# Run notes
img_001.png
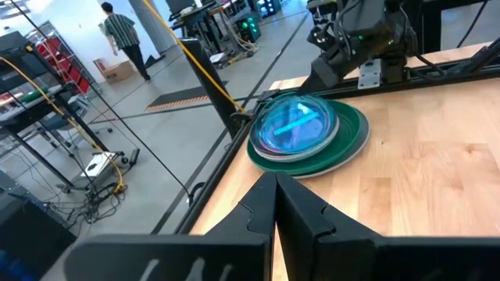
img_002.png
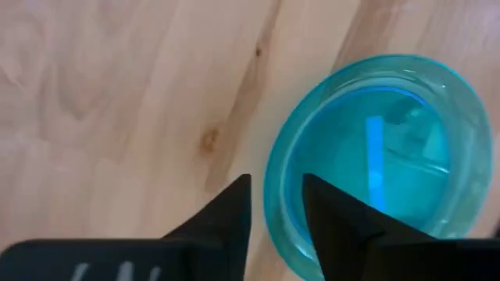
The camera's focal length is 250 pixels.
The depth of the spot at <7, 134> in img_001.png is 7.7 ft.
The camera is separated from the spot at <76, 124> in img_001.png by 9.3 ft.
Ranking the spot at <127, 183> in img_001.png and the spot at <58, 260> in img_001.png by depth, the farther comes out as the spot at <127, 183> in img_001.png.
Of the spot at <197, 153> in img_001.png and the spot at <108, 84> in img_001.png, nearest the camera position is the spot at <197, 153> in img_001.png.
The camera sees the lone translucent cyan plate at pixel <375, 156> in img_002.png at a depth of 0.6 ft.
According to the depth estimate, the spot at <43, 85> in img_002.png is 0.4 ft from the camera.
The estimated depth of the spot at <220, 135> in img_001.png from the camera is 9.1 ft.
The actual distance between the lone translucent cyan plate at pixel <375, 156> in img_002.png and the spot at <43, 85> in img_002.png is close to 0.7 ft.
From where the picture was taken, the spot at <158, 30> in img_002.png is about 0.5 ft away.
